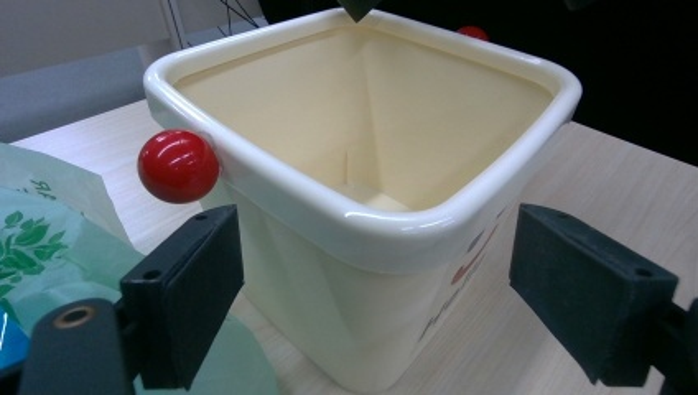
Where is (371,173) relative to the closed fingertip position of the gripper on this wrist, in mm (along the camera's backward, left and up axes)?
(-191, -9, 28)

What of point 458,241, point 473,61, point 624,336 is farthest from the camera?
point 473,61

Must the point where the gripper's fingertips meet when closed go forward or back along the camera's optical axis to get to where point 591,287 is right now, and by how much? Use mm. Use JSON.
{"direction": "back", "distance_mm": 43}

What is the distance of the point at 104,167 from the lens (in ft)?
1.12

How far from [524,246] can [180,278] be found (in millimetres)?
81

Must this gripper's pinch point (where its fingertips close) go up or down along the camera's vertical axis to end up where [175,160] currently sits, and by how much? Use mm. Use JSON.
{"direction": "up", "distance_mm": 21}

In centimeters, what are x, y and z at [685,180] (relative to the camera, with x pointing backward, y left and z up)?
(-34.8, -33.0, 1.7)

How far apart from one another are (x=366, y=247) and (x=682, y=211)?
1.159ft

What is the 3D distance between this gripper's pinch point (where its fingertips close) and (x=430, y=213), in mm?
17

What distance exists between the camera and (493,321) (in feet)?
0.77

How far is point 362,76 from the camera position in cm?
25.9

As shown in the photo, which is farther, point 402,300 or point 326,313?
point 326,313

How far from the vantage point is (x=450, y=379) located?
208 mm

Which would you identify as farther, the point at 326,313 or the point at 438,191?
the point at 438,191

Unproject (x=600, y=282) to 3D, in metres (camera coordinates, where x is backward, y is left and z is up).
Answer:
(-0.068, -0.048, -0.016)

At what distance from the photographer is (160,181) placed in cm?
13.2

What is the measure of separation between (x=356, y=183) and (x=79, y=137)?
30.8cm

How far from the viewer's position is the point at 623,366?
0.07 m

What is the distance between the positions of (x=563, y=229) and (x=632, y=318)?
0.072 ft

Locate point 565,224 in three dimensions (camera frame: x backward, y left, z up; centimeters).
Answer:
(-8.2, -5.0, -0.6)

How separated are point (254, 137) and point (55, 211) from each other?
0.11 m

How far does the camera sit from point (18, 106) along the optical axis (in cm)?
170.7

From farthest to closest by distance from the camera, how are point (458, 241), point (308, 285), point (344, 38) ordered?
point (344, 38) → point (308, 285) → point (458, 241)

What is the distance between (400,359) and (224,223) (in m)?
0.13

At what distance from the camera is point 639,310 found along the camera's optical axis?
0.06 meters

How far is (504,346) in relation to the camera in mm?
223

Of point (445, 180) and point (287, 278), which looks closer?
point (287, 278)
